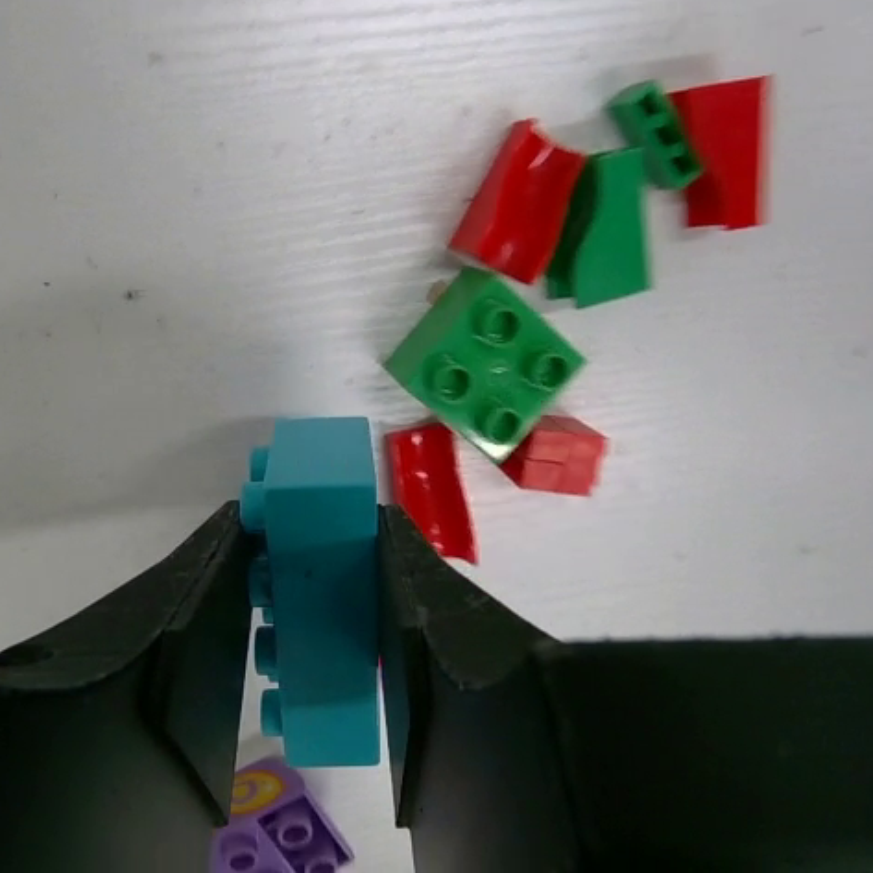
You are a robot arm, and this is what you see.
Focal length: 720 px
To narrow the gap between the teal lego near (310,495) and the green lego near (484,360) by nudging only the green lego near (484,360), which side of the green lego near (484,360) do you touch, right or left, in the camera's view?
Right
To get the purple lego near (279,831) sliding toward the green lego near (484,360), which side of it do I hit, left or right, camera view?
Left
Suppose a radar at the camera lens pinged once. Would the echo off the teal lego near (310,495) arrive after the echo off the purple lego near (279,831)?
No
